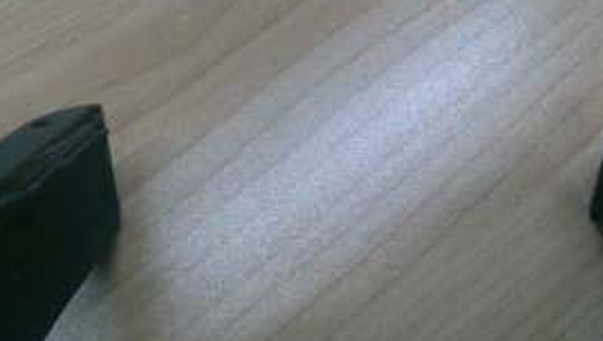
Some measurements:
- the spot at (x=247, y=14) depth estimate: 114 millimeters
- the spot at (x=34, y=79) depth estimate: 109 millimeters
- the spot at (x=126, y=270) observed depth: 96 millimeters
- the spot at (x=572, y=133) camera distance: 103 millimeters
